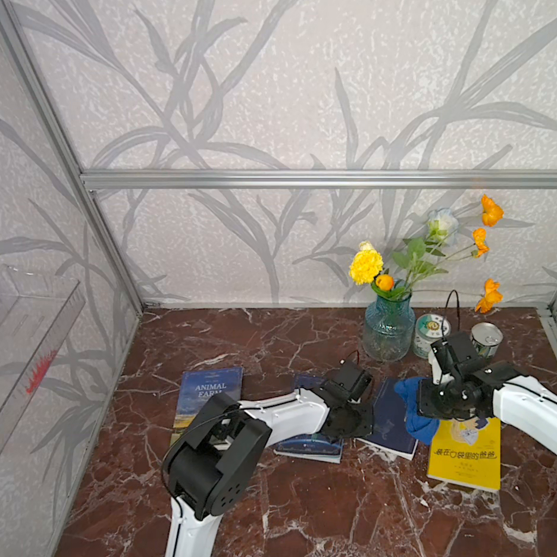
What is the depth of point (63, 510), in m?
0.923
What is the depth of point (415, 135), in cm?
91.9
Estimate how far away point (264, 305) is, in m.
1.253
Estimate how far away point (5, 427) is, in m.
0.626
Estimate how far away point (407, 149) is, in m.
0.938
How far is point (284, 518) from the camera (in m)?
0.866
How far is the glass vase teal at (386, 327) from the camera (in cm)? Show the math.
Opposite edges: (361, 327), (412, 327)
Real size ≈ 12.1 cm
Size in pixels = 412 - 361 = 51 px
Focal length ≈ 440 px
Depth = focal length * real size / size in pixels = 440 * 12.1 / 51 = 104.4 cm
